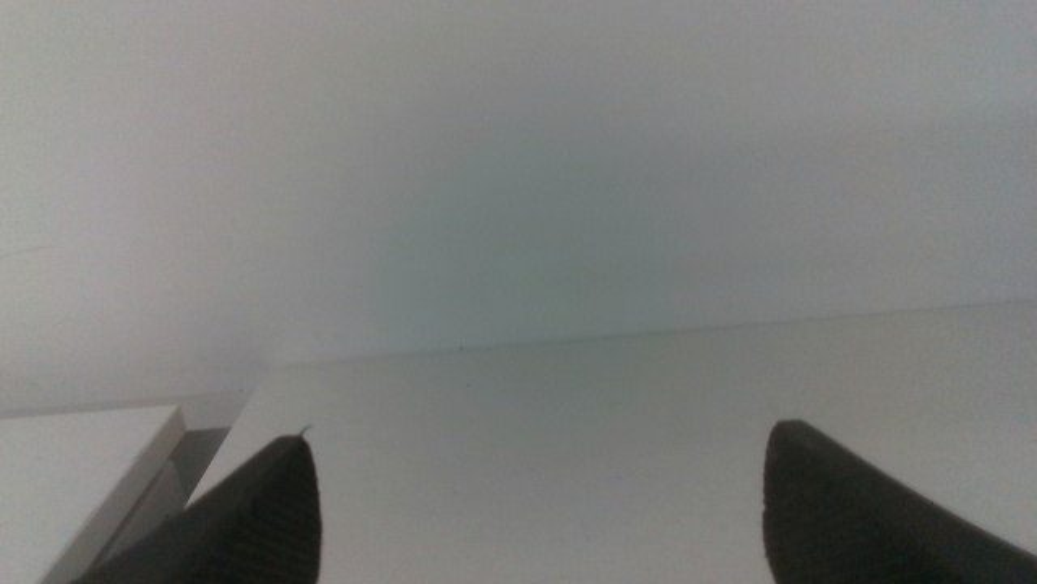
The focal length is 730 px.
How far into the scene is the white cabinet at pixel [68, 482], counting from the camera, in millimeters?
514 mm

